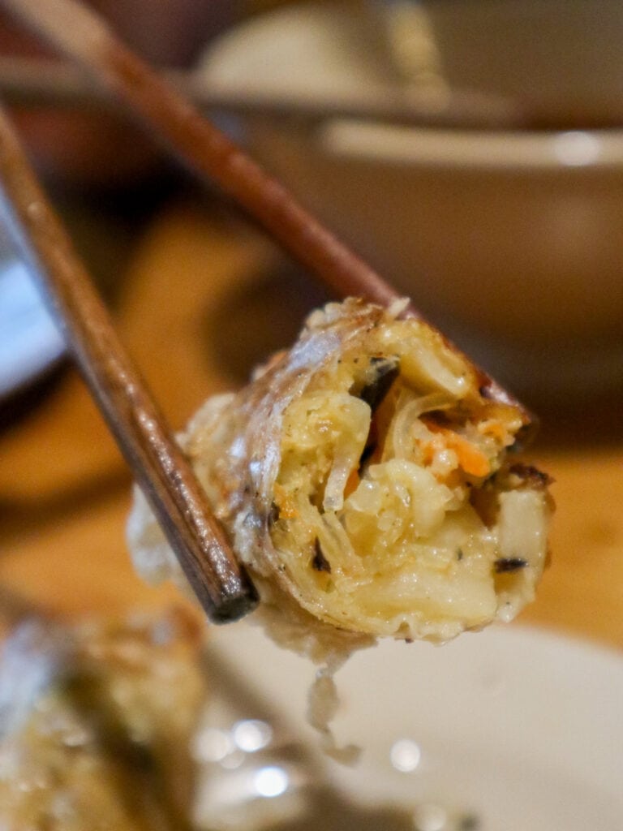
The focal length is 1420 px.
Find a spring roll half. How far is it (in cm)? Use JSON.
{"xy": [368, 484], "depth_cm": 16.6}
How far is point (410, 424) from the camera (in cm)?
16.9
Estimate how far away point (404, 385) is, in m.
0.169
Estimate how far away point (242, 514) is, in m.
0.171
